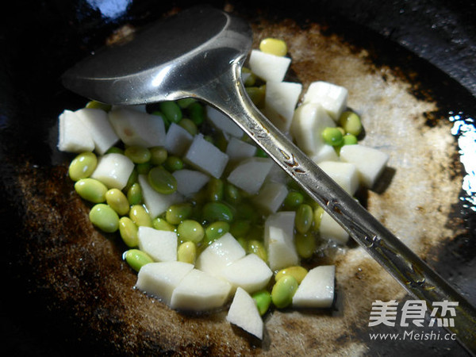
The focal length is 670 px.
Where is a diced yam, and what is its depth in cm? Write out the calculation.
Pixel: (200, 292)
Edges: (171, 297), (231, 287)
Apparent size = √((231 − 171)² + (297 − 287)²) = 61 px
True size ≈ 2.5 cm
Distance from the camera = focal length × true size / apparent size = 670 × 2.5 / 61 = 27.5 cm
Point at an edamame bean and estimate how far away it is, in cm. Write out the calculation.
Pixel: (292, 272)
Edges: (274, 275), (307, 272)
Apparent size = √((307 − 274)² + (275 − 272)²) = 33 px
True size ≈ 1.4 cm
Distance from the camera = focal length × true size / apparent size = 670 × 1.4 / 33 = 28.4 cm
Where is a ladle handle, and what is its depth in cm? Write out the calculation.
Pixel: (341, 205)
Edges: (213, 82), (474, 334)
Apparent size = √((474 − 213)² + (334 − 82)²) = 363 px
True size ≈ 13.9 cm
Distance from the camera = focal length × true size / apparent size = 670 × 13.9 / 363 = 25.7 cm
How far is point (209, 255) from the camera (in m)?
0.301
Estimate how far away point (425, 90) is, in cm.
33.5
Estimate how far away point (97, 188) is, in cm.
30.3
